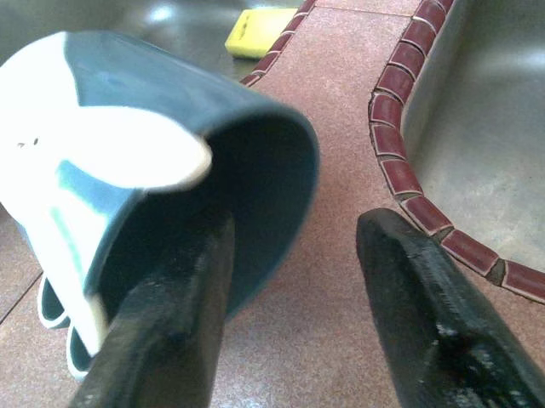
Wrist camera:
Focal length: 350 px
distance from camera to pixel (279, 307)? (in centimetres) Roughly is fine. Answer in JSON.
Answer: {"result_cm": 13}
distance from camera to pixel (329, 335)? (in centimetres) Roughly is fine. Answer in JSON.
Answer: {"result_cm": 12}
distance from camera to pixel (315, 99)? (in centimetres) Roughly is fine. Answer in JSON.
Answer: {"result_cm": 18}
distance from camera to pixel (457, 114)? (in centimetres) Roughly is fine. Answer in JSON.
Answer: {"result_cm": 34}
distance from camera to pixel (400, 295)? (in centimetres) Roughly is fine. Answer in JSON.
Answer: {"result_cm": 7}
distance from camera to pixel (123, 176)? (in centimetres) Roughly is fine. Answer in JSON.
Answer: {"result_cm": 7}
